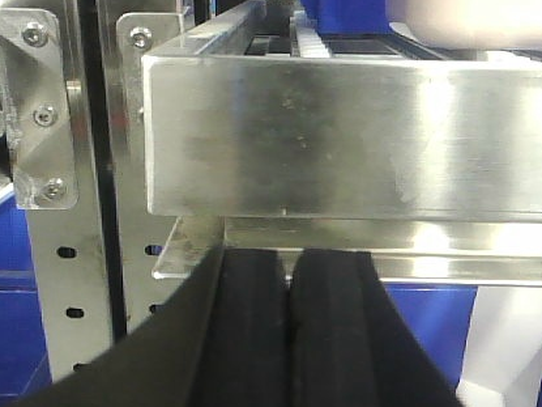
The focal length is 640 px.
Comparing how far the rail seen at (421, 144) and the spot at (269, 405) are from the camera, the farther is the rail seen at (421, 144).
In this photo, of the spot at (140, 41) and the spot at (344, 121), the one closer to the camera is the spot at (344, 121).
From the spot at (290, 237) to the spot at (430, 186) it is 6 cm.
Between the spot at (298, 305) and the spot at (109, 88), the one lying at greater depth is the spot at (109, 88).
